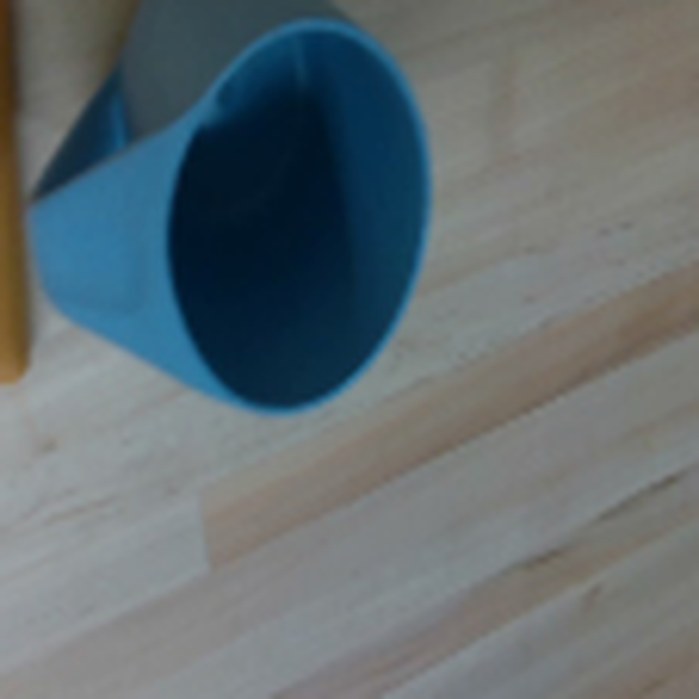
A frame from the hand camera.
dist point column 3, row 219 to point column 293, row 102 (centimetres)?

About 11.8 cm, straight-line.

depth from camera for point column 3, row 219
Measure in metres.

Looks like 0.279 m.

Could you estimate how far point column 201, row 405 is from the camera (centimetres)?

The depth is 34.7 cm.

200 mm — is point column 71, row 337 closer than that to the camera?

nope

